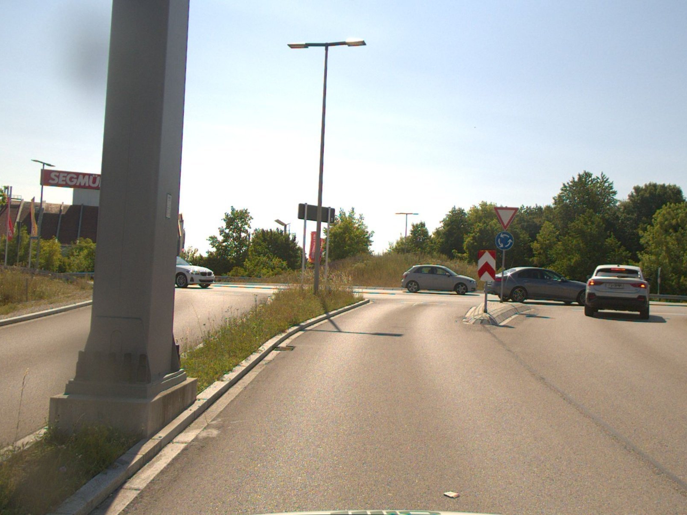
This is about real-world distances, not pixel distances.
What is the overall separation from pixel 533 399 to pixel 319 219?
15.3m

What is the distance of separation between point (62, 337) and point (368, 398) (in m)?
6.88

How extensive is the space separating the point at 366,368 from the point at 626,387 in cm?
337

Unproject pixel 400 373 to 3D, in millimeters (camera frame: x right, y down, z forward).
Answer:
(750, 1458, 9132)

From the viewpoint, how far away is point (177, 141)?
6464 millimetres

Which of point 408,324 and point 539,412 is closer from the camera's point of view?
point 539,412

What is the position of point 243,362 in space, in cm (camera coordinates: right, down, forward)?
(-132, 132, 919)

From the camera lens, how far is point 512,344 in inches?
490

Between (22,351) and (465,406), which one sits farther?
(22,351)

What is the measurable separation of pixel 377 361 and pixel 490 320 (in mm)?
7421

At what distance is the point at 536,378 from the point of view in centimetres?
892

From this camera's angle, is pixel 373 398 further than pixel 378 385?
No

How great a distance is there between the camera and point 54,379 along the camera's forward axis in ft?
26.8

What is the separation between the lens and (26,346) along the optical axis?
10777mm

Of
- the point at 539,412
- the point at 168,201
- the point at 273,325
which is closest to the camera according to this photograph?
the point at 168,201

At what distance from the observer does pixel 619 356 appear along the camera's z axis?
11.2 meters

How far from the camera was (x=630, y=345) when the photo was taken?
12.8m

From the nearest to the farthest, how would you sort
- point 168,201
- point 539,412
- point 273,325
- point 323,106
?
point 168,201 → point 539,412 → point 273,325 → point 323,106

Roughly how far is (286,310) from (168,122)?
10.1 meters

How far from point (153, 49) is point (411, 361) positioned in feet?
19.3

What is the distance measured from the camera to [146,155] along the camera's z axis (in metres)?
5.92

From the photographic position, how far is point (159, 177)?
19.5 ft

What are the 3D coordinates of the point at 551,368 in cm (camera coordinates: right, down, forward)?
(289, 148, 963)
